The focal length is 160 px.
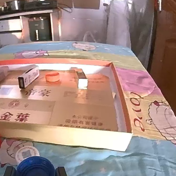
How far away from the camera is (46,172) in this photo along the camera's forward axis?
4.24 inches

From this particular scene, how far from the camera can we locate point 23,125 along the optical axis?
182 millimetres

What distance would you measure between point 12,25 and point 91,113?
5.540 feet

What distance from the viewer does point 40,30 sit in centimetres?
170.8

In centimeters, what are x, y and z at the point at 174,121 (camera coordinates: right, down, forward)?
(16.7, 4.9, 27.2)

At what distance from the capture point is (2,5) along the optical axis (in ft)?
6.081

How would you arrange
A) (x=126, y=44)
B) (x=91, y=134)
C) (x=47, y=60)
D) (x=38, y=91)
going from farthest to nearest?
1. (x=126, y=44)
2. (x=47, y=60)
3. (x=38, y=91)
4. (x=91, y=134)

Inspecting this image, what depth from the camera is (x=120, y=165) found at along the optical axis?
0.181m

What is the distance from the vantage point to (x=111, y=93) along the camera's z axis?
0.312m

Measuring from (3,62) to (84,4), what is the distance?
1.874 m

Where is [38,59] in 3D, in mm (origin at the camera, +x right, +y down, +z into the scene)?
(-115, -70, 377)

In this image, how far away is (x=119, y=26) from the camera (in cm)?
138.1

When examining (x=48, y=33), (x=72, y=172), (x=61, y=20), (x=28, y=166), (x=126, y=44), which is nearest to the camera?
(x=28, y=166)

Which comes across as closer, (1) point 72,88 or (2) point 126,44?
(1) point 72,88

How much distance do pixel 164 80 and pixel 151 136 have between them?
2.569ft

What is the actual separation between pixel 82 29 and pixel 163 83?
1434mm

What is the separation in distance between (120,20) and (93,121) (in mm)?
1327

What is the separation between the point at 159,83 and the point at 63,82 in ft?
2.727

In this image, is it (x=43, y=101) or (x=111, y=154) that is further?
(x=43, y=101)

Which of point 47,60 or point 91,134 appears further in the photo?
point 47,60

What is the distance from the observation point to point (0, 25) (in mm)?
1535

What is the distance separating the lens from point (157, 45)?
41.09 inches

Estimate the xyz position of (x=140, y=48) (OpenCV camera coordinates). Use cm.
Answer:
(54.8, -41.4, 155.9)
